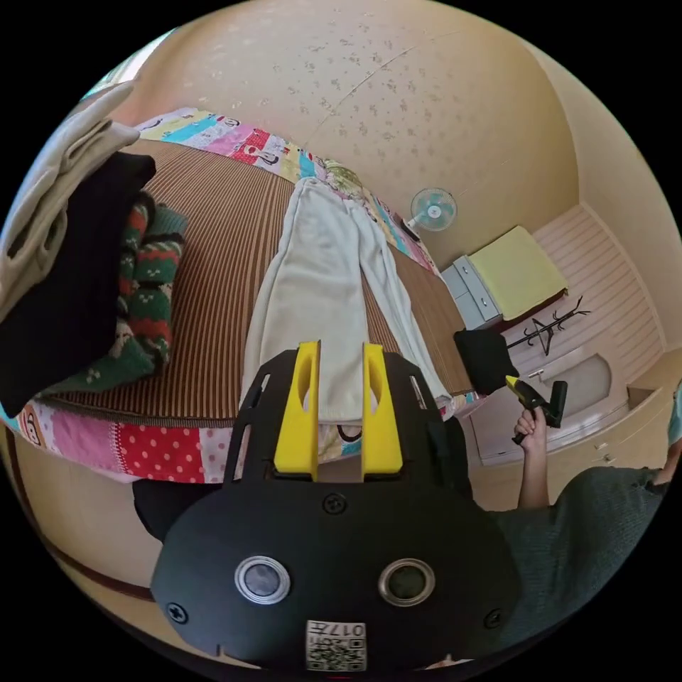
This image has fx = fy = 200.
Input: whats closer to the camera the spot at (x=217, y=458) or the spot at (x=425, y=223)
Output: spot at (x=217, y=458)
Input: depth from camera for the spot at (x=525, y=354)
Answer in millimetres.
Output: 2258
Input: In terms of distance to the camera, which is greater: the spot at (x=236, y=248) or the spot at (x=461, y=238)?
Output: spot at (x=461, y=238)
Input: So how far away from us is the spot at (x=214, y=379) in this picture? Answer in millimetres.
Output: 292
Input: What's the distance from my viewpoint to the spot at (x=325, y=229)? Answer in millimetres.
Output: 701
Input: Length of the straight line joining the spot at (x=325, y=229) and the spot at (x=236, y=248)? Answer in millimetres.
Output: 397
